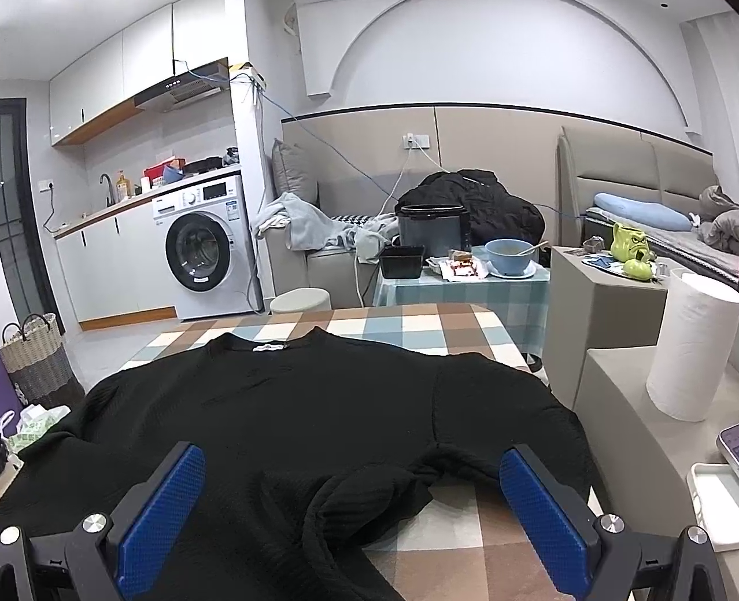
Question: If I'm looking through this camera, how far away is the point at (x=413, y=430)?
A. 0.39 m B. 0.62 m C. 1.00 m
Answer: A

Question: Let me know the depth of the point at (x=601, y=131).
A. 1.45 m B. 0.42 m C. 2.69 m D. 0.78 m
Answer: C

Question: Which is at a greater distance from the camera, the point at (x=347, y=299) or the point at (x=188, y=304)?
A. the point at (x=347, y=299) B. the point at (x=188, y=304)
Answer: B

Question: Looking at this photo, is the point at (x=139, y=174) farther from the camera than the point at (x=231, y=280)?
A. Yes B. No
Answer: A

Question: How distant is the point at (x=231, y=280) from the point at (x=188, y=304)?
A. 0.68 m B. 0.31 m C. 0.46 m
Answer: C

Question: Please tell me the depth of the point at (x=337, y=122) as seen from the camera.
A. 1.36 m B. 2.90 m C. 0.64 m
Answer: B

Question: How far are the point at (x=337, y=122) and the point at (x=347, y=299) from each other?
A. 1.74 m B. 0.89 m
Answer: A

